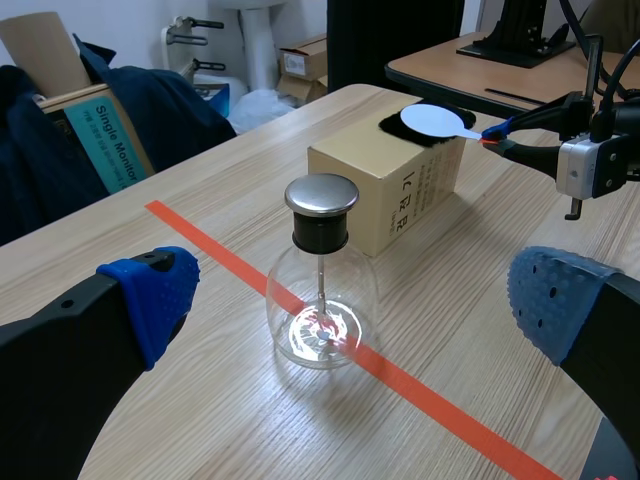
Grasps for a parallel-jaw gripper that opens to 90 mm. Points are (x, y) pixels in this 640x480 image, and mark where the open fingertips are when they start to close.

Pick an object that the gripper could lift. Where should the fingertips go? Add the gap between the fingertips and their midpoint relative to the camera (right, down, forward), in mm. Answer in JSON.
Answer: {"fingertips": [[277, 236], [368, 238]], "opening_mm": 63, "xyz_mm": [-1, -8, 273]}

